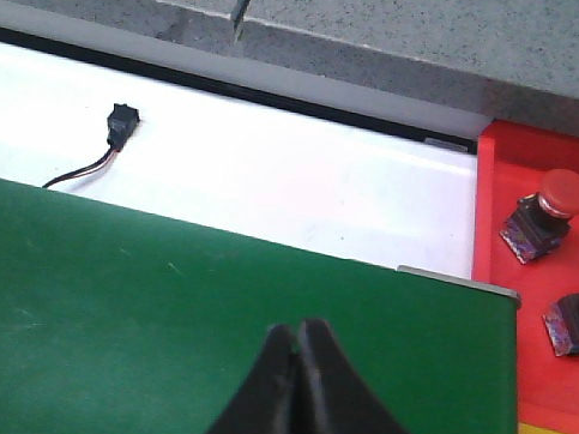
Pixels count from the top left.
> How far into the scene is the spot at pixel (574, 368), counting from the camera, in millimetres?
412 millimetres.
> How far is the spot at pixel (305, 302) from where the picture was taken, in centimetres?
35.3 centimetres.
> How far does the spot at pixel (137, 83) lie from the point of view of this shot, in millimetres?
530 millimetres.
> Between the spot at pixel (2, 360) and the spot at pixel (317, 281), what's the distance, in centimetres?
17.9 centimetres.
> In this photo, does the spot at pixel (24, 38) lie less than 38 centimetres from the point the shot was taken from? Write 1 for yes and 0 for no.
0
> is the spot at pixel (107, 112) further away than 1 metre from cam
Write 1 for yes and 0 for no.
0
